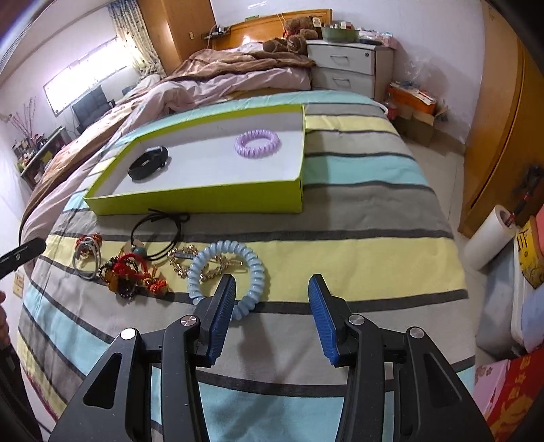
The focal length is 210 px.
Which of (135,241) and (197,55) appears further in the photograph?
(197,55)

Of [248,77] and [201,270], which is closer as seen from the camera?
[201,270]

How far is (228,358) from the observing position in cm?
10.6

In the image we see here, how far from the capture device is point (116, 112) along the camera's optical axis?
1.031 meters

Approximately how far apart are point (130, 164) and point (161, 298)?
10.14 inches

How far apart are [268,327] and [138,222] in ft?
0.531

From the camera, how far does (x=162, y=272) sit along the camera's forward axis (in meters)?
0.151

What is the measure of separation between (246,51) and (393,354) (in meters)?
1.865

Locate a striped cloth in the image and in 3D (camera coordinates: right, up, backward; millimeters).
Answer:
(357, 211), at (68, 13, -153)

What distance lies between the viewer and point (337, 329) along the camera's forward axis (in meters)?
0.071

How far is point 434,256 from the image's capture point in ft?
0.390

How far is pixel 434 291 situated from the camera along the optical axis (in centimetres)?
10.5

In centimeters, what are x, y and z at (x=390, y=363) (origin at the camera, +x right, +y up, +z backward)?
(7.0, -7.9, -8.8)

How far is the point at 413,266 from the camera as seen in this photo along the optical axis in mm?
119

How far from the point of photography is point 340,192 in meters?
0.167

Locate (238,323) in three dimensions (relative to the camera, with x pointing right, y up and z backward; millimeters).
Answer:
(-20, -59, -120)

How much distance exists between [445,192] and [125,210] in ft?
3.975

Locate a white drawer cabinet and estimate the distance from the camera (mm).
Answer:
(347, 70), 804 mm

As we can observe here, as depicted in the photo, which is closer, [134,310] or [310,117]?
[134,310]
